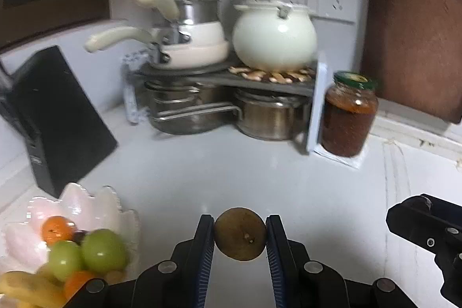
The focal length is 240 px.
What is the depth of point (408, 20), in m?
0.328
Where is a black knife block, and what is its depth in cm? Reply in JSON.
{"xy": [48, 106], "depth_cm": 26.5}
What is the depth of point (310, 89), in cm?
35.7
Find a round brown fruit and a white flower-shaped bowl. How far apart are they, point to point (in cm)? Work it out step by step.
Round brown fruit: pixel (239, 230), depth ≈ 10.7 cm
White flower-shaped bowl: pixel (100, 210), depth ≈ 25.3 cm
Offset across the image ≈ 16.9 cm
Depth offset = 25.3 - 10.7 = 14.6 cm
Straight-line distance = sqrt(offset across the image^2 + depth offset^2) = sqrt(16.9^2 + 14.6^2) = 22.3 cm
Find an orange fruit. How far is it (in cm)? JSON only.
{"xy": [79, 278], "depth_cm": 17.2}
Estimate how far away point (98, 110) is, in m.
0.473
